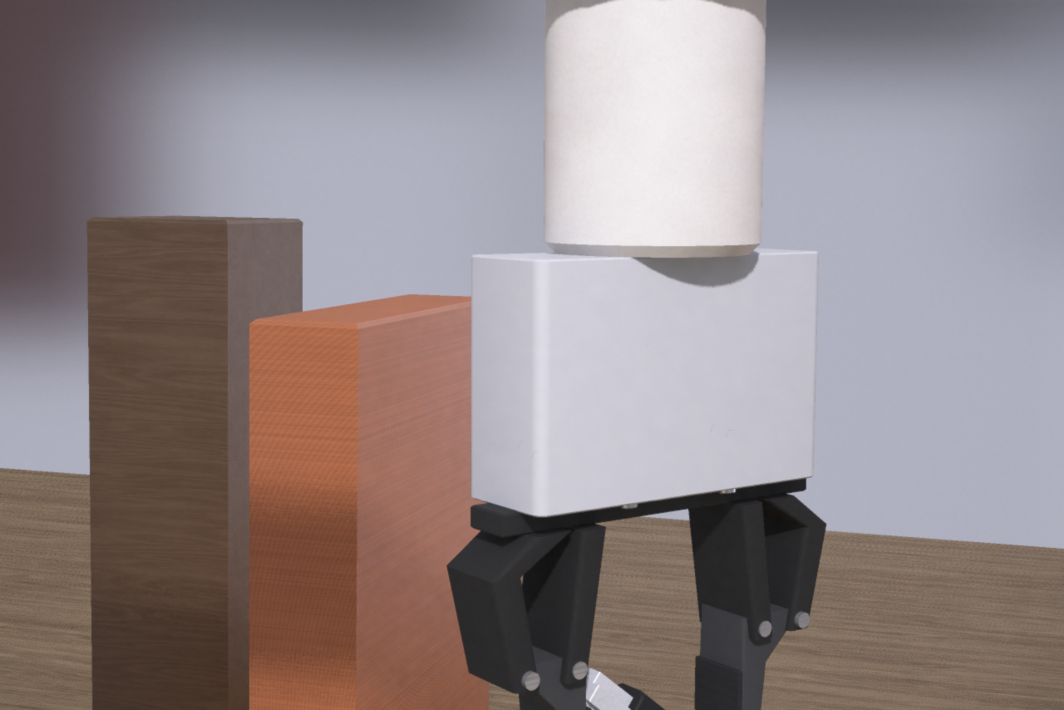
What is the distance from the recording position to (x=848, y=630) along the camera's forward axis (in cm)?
347.3

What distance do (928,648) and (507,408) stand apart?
10.304 feet

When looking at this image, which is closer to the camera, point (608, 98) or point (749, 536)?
point (608, 98)

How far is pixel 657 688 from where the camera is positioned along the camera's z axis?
9.967 feet

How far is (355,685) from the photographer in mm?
1305

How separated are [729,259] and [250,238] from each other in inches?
56.93

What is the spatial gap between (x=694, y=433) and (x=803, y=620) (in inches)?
2.91

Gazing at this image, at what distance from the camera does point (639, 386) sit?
0.392 meters

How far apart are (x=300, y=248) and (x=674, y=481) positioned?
1572 millimetres

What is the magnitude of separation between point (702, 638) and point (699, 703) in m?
0.019

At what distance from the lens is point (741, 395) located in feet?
1.355

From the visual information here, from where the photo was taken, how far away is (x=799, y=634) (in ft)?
11.261

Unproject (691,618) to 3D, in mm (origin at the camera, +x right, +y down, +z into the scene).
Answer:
(363, 602, 3545)

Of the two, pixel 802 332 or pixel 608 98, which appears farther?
pixel 802 332

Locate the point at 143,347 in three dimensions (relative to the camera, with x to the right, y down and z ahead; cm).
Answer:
(-44.6, -0.9, 178.5)

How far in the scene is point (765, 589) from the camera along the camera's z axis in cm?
43.1

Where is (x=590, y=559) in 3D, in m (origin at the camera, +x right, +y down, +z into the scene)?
(0.015, 0.052, 0.393)

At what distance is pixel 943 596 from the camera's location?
12.426ft

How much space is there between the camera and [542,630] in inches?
15.81

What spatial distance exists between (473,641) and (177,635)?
149.1 centimetres
